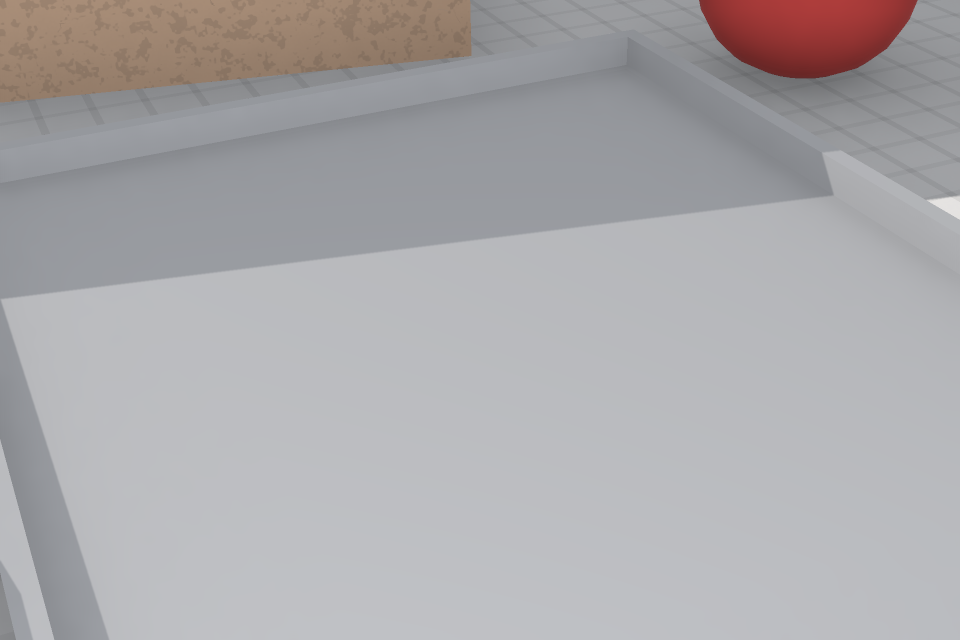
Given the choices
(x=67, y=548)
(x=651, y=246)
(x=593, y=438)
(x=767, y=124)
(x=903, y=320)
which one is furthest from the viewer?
(x=767, y=124)

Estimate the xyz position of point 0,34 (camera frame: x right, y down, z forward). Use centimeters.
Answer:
(-13.0, -7.7, 37.1)

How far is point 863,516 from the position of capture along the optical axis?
216 mm

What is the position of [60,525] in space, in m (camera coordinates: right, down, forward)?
(-0.066, 0.033, 0.217)

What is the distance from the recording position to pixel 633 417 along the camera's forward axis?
0.240 m

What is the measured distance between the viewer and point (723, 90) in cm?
34.8

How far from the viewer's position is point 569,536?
21.3cm

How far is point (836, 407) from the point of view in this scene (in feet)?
0.792

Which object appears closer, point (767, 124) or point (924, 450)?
point (924, 450)

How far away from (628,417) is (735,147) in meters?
0.120

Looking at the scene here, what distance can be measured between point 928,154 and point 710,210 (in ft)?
0.225

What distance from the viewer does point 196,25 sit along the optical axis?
15.05 inches

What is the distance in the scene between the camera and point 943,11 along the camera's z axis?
0.431 metres

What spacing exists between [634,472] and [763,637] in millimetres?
41

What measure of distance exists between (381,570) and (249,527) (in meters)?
0.024

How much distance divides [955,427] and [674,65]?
15.8cm

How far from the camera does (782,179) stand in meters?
0.321

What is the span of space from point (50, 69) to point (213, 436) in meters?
0.183

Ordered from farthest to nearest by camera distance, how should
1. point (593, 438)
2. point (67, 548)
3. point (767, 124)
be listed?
point (767, 124) → point (593, 438) → point (67, 548)

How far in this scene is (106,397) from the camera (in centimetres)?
24.8

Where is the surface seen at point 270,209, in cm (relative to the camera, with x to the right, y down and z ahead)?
(-4.8, -2.5, 31.3)

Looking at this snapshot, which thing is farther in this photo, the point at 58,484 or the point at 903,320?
the point at 903,320

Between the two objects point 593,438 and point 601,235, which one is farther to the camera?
point 601,235
